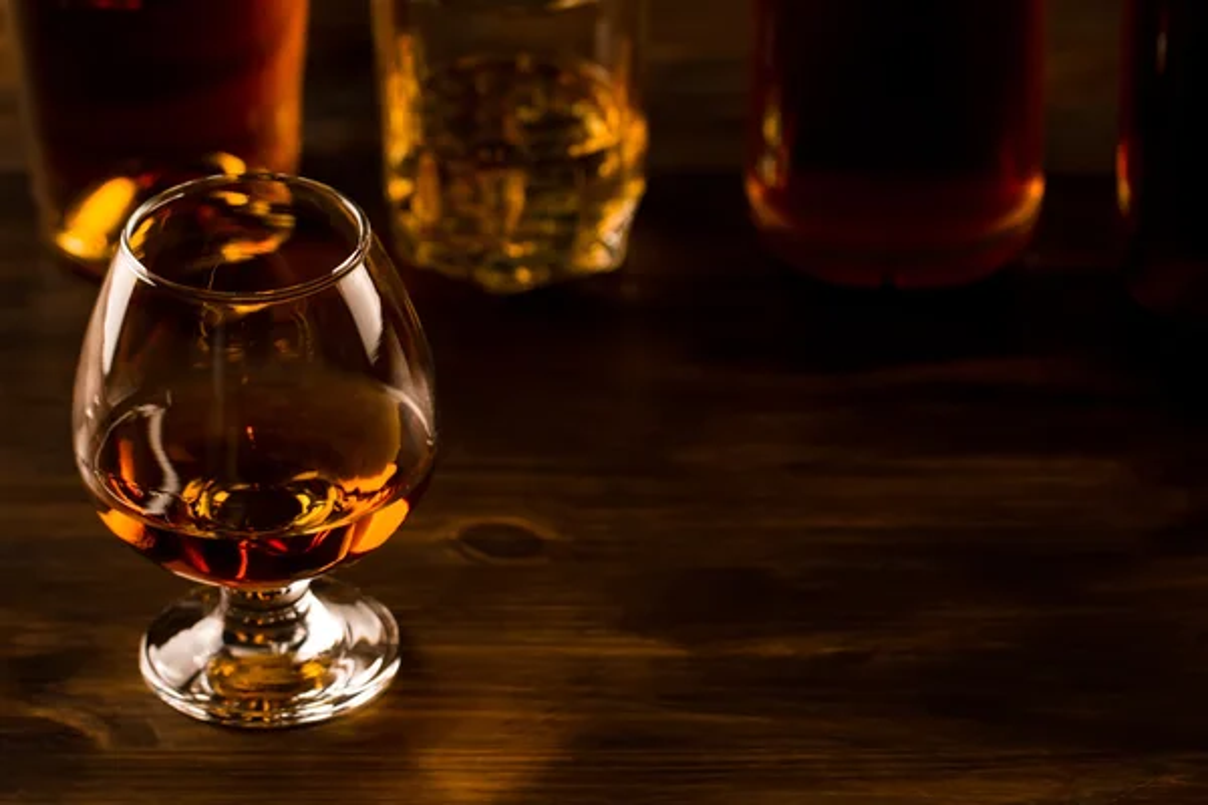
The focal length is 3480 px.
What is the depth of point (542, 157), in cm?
100.6
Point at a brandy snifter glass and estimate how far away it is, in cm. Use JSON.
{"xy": [258, 439], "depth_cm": 87.2}
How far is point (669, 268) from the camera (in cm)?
102.2
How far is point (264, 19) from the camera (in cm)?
99.5
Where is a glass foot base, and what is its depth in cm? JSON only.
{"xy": [270, 655], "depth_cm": 85.9}
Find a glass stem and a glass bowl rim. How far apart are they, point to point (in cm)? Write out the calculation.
Glass stem: pixel (266, 618), depth ≈ 86.3 cm
Glass bowl rim: pixel (258, 294), depth ≈ 80.0 cm
Gap across the image ≈ 7.9 cm
Depth gap = 86.3 - 80.0 = 6.3 cm
Straight-line distance = sqrt(gap across the image^2 + depth gap^2) = sqrt(7.9^2 + 6.3^2) = 10.1 cm
